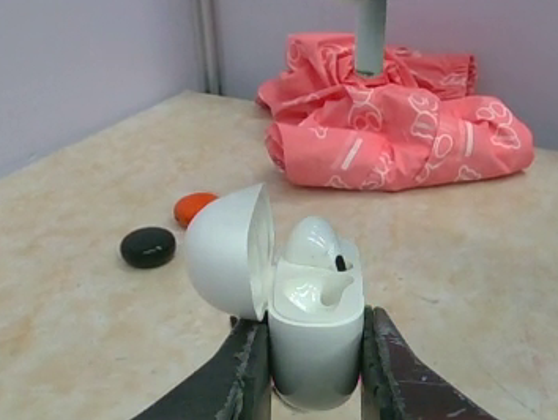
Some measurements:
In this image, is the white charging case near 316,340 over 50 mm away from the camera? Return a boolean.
true
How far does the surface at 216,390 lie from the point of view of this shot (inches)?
3.7 in
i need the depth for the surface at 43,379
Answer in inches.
17.0 in
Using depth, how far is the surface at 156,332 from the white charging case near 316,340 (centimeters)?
37.3 cm
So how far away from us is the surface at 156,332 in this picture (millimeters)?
472 mm
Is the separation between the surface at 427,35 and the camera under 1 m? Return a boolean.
true
